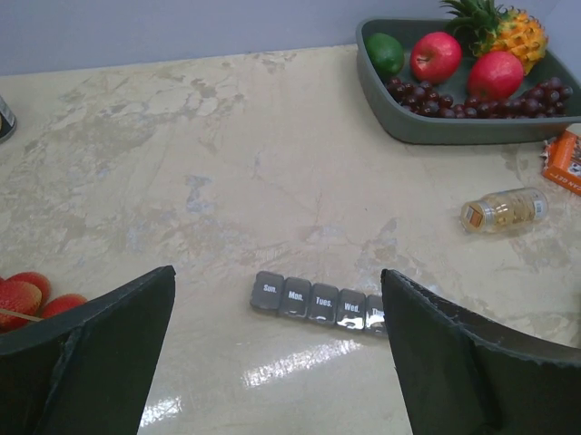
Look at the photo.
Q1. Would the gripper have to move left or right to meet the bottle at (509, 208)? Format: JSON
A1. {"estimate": "right"}

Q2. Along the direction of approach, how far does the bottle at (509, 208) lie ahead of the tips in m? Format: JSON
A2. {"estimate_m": 0.206}

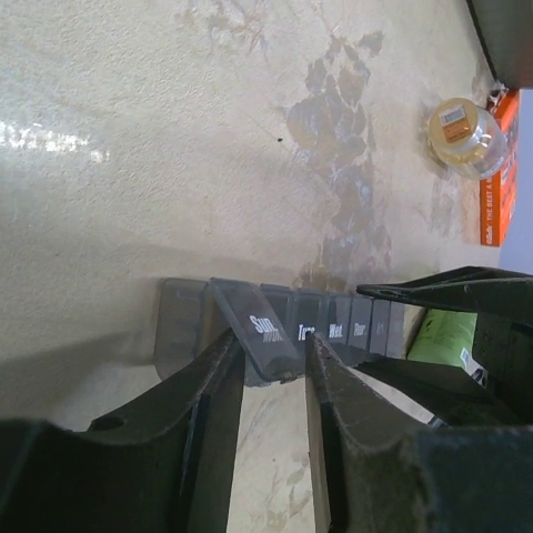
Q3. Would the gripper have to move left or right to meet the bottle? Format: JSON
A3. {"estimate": "right"}

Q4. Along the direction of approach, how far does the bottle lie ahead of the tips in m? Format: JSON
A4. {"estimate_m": 0.206}

